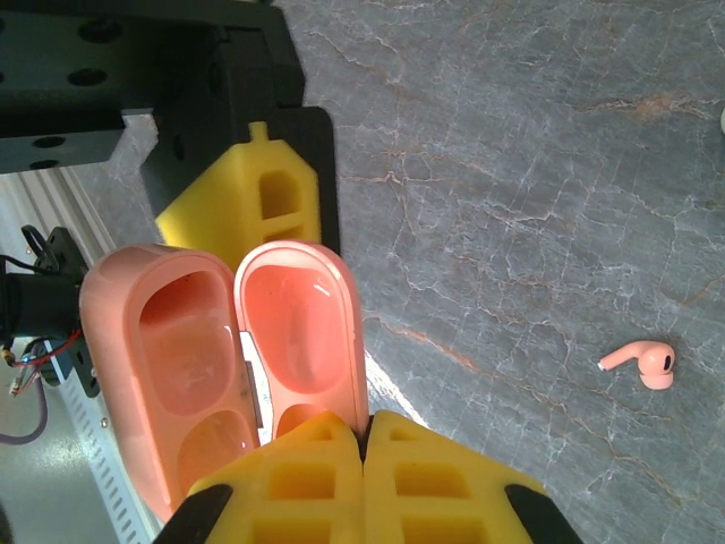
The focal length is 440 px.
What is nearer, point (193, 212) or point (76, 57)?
point (76, 57)

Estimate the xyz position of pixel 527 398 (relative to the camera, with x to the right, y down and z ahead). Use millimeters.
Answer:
(88, 71, 242)

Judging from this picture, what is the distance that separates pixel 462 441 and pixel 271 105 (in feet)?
0.74

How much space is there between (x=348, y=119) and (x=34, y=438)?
1.650 ft

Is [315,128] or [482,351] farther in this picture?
[482,351]

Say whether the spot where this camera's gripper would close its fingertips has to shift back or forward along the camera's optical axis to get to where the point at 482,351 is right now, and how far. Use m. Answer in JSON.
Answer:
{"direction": "forward", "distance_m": 0.163}

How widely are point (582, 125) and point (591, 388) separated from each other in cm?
14.1

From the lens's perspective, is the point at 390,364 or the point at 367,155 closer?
the point at 390,364

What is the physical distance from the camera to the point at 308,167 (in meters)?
0.10

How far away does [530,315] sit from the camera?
245 mm

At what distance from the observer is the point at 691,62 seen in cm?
21.8

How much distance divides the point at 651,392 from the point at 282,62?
8.76 inches

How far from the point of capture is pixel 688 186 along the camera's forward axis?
0.702 feet

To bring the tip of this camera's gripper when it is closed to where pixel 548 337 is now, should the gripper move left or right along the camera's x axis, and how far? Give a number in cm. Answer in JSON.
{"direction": "right", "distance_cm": 9.8}

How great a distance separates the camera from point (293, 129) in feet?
0.33

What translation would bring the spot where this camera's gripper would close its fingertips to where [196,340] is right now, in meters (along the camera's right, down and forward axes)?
(-0.037, -0.019, 0.003)

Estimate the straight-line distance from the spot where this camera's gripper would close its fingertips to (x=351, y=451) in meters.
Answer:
0.02

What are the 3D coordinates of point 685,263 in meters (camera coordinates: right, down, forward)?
(0.154, -0.002, 0.212)

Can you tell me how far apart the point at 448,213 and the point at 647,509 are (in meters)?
0.18

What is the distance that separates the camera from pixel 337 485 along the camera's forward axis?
63 mm

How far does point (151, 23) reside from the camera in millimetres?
81

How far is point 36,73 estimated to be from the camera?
86 millimetres

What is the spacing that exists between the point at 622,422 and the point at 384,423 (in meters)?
0.19

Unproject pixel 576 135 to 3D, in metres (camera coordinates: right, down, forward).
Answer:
(0.115, -0.073, 0.242)

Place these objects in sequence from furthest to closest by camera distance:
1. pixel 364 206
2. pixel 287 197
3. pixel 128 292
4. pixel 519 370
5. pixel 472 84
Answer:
pixel 364 206 > pixel 472 84 > pixel 519 370 > pixel 287 197 > pixel 128 292

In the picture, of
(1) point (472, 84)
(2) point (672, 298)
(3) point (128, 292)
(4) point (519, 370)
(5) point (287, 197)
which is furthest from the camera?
(1) point (472, 84)

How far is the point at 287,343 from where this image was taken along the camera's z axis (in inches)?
3.62
